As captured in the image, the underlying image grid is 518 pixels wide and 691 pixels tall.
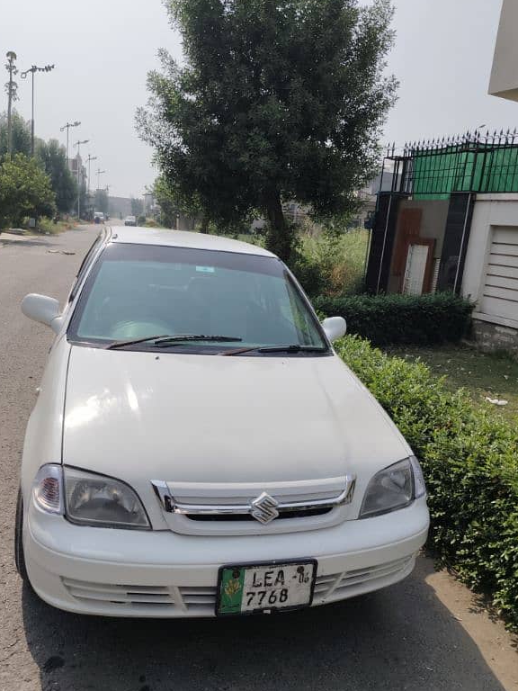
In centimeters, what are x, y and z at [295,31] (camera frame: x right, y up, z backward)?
(77, 661, -1215)

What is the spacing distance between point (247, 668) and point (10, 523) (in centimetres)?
167

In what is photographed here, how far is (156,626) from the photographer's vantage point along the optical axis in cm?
255

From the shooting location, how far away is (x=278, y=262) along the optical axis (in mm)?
4168

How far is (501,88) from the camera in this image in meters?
11.9

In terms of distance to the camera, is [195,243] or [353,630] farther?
[195,243]

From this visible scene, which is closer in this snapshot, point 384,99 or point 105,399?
point 105,399

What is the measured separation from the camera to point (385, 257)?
12591mm

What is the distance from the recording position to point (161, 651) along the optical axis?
2.42 meters

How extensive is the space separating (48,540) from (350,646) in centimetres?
143

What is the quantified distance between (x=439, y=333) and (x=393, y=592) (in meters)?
7.29

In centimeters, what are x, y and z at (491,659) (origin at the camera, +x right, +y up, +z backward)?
(106, -143, -260)

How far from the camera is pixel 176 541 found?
6.81 ft

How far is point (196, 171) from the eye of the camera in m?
13.0

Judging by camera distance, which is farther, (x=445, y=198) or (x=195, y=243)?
(x=445, y=198)

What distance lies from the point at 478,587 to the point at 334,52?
12048 mm

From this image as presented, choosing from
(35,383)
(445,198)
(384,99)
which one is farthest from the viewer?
(384,99)

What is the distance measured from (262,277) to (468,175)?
24.9 ft

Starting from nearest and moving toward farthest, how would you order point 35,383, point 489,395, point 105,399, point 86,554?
1. point 86,554
2. point 105,399
3. point 35,383
4. point 489,395

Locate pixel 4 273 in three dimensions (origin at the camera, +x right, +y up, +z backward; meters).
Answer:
(-6.62, 1.88, -14.89)

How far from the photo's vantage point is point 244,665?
239 centimetres

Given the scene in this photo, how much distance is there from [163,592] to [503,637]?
174 cm

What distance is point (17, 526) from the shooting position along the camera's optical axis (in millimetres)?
2482
